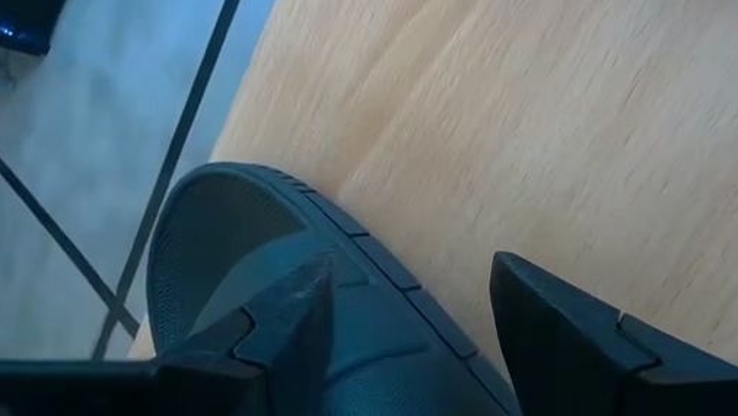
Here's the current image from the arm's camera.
The distance between the lens and the spot at pixel (588, 413) is 0.07 metres.
Between the spot at pixel (633, 330) and the spot at pixel (16, 279), the greater distance from the camera belongs to the spot at pixel (16, 279).
The camera is separated from the spot at pixel (96, 283) by 1.90 metres.
